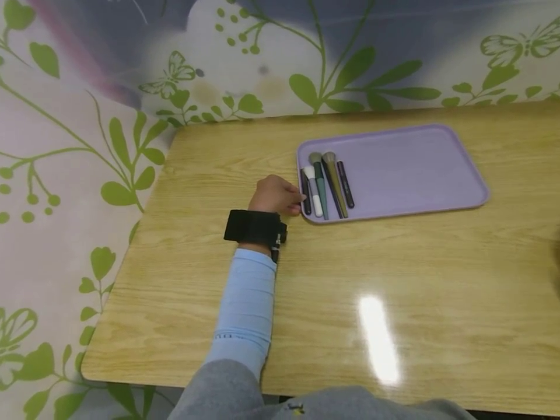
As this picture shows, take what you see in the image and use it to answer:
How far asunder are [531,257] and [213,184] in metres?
0.55

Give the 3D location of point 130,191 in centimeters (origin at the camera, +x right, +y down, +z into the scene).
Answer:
(-27.0, -3.8, 53.8)

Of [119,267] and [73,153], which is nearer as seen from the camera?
[73,153]

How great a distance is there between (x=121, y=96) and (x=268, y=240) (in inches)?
17.71

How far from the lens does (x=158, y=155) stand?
645 mm

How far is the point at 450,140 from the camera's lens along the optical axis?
538 millimetres

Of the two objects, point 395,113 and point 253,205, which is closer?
point 253,205

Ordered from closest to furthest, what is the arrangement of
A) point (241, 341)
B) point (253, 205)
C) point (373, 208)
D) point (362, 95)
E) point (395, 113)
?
point (241, 341), point (253, 205), point (373, 208), point (362, 95), point (395, 113)

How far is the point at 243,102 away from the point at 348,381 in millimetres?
586

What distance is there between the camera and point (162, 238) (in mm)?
545

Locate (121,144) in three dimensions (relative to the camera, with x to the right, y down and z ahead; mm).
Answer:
(-280, -128, 524)

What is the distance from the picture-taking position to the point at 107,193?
0.49 meters

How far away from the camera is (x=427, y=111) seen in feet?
2.07

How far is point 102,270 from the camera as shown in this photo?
0.47 m

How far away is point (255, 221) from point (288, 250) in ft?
0.34

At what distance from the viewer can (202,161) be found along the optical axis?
0.65m

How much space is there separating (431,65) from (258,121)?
0.38 m

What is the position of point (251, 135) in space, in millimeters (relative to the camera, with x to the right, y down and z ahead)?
(-66, -191, 682)

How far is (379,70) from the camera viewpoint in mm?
513

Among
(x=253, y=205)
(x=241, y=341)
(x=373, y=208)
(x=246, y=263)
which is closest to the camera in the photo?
(x=241, y=341)

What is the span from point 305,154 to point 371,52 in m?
0.22

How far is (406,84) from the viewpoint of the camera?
53.1 centimetres

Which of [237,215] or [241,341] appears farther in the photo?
[237,215]
